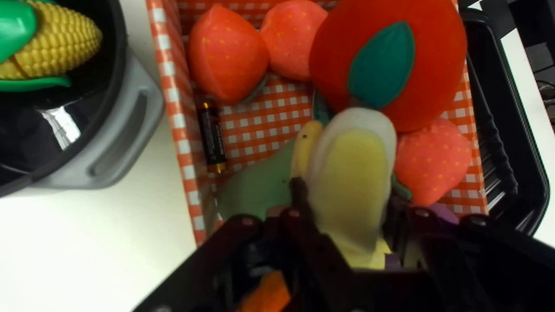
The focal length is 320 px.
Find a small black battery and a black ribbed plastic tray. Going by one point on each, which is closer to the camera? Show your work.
Small black battery: at (212, 138), depth: about 20.6 cm
Black ribbed plastic tray: at (520, 147), depth: about 34.6 cm
Comparison: 20.6 < 34.6
Closer: small black battery
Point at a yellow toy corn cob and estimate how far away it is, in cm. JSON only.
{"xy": [65, 39], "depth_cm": 16.1}
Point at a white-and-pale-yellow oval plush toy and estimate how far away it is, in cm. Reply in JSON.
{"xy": [353, 177], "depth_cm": 14.0}
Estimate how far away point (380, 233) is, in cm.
14.6
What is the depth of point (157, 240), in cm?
21.6
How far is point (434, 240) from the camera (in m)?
0.100
